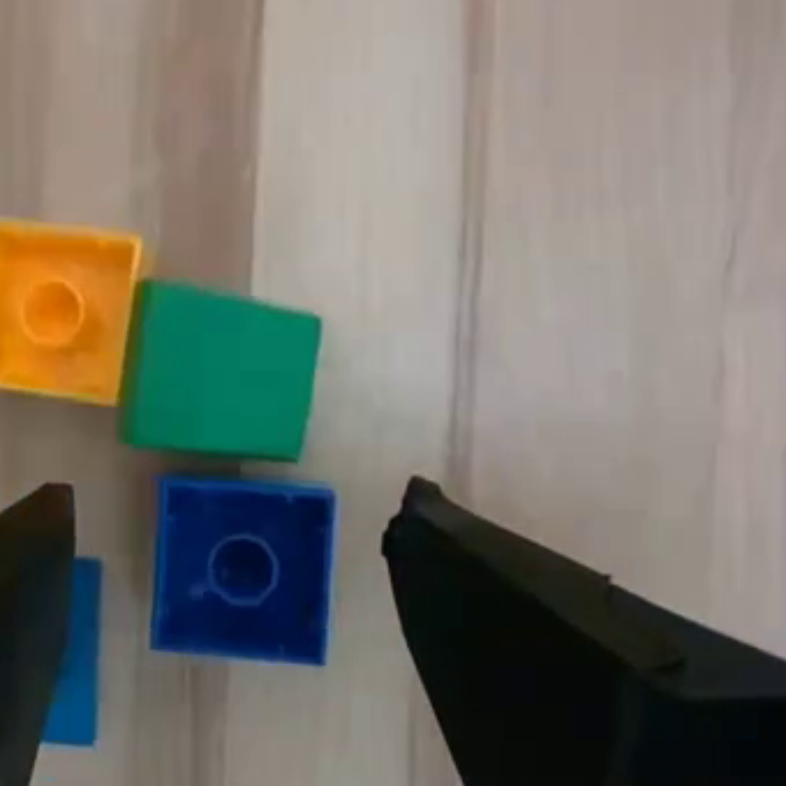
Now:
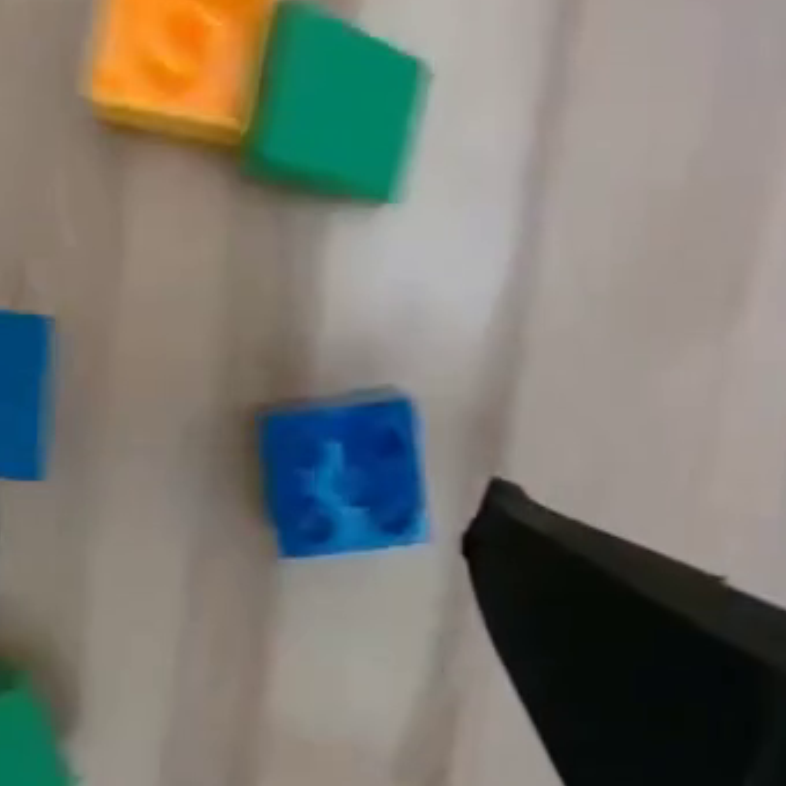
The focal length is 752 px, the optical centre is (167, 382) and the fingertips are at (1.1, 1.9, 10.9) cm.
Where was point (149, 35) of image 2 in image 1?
[16, 312]
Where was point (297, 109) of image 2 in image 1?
[166, 391]
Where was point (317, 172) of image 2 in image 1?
[207, 449]
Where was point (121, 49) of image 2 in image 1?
out of view
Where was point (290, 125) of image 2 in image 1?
[167, 405]
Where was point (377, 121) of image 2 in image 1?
[273, 386]
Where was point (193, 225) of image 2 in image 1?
[90, 487]
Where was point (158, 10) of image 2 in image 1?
[23, 286]
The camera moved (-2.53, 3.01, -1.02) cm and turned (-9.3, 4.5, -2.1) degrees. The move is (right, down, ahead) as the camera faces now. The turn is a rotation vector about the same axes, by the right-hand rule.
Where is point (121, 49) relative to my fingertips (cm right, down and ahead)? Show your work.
Match in image 1: out of view, so can't triangulate
Depth ≈ 14.6 cm
Right of the camera = (x − centre x) × depth ÷ focal length = (121 − 167) × 14.6 ÷ 752 = -0.9 cm
Down from the camera = (y − centre y) × depth ÷ focal length = (49 − 382) × 14.6 ÷ 752 = -6.5 cm
Offset = (right, down, depth) − fingertips = (-0.9, -6.5, 14.6) − (1.1, 1.9, 10.9) = (-2.0, -8.4, 3.7) cm
Between the fingers? no
